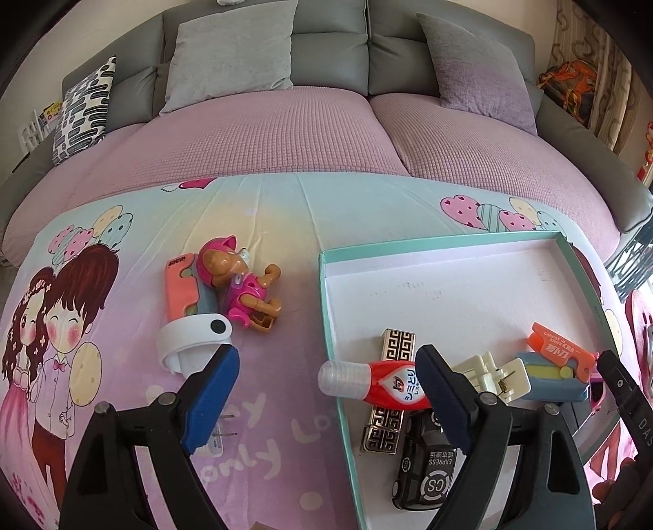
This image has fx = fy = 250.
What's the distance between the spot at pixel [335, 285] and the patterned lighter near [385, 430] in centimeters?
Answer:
11.0 centimetres
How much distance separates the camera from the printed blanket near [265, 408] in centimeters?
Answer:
14.5 centimetres
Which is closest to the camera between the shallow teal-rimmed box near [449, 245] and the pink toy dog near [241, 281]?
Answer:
the pink toy dog
